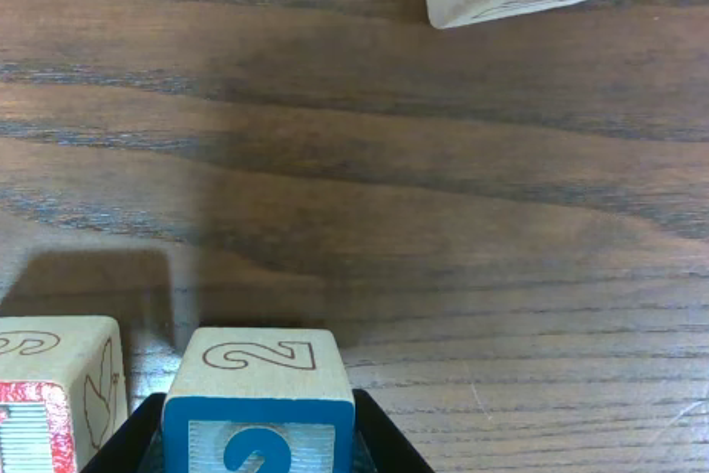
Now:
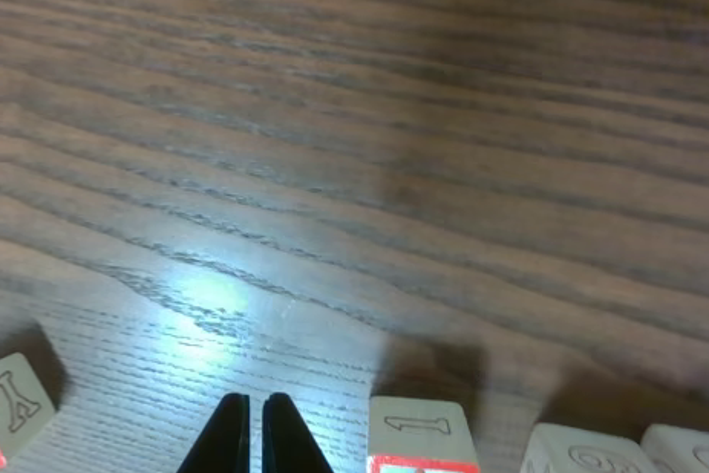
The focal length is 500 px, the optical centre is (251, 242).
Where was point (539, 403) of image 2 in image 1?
out of view
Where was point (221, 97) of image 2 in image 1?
out of view
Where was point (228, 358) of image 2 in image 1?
out of view
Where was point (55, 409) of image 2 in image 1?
out of view
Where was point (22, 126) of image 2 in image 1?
out of view
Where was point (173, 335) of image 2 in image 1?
out of view
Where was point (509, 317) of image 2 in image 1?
out of view
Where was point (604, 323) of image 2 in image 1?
out of view
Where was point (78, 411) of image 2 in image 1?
out of view
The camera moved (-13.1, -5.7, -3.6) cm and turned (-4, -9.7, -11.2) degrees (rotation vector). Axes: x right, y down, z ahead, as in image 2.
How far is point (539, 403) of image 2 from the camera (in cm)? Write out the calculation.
Match in image 1: out of view, so can't triangulate
Depth ≈ 15.3 cm
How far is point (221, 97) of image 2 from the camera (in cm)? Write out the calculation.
Match in image 1: out of view, so can't triangulate
Depth ≈ 15.1 cm
